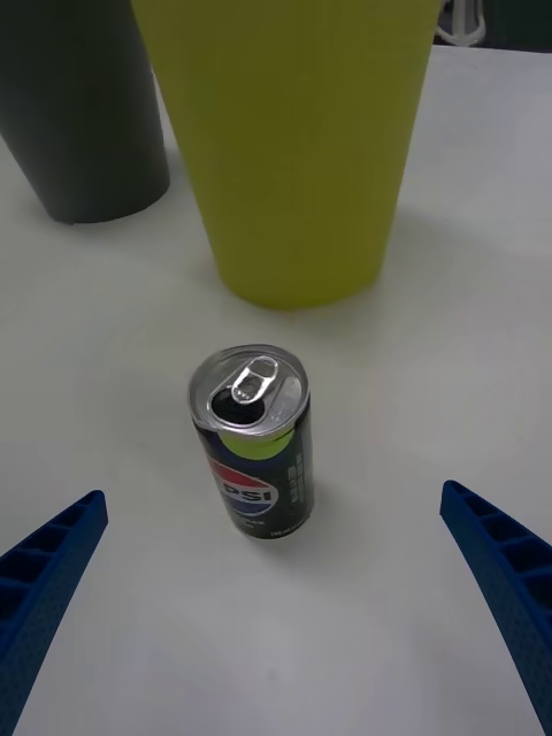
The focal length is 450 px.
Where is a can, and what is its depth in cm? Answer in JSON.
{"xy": [252, 443], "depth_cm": 18.1}
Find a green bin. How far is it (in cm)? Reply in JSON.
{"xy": [299, 150], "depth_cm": 26.9}
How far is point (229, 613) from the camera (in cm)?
22.4
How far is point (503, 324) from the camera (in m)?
0.347
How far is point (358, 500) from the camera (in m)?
0.262
